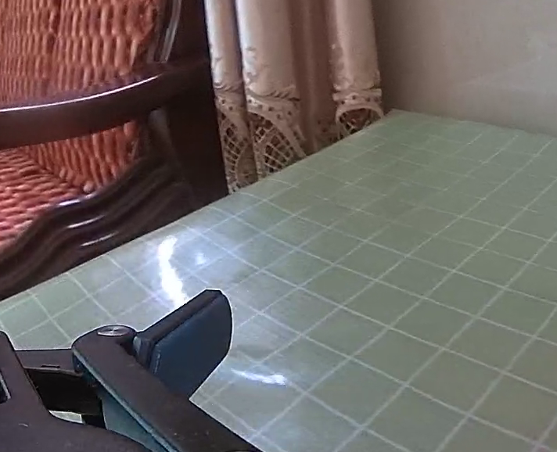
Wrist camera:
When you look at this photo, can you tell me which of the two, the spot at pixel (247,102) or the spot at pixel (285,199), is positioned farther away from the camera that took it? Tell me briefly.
The spot at pixel (247,102).
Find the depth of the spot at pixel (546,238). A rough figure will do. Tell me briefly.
0.37 metres from the camera.
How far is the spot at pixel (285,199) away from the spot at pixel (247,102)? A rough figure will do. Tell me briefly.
Best guess: 0.24 metres.
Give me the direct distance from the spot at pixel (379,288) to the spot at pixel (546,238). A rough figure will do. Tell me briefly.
I get 0.12 metres.
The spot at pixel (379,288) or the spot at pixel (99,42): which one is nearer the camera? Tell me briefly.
That's the spot at pixel (379,288).
